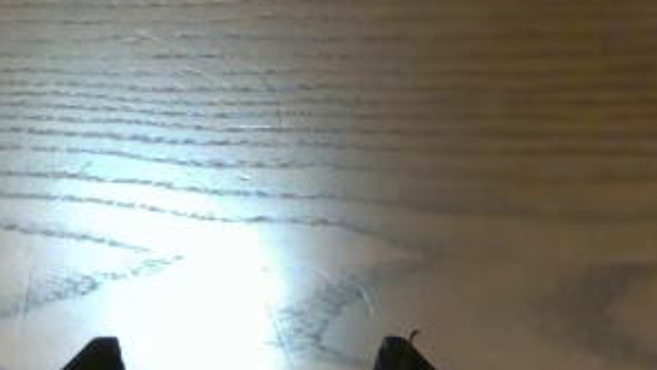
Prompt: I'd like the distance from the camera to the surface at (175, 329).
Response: 26.0 cm.

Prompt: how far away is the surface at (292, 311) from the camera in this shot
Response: 25.8 cm.

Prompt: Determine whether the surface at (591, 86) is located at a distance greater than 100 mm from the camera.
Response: Yes.

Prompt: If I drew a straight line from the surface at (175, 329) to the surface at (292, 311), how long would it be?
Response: 4.3 cm.

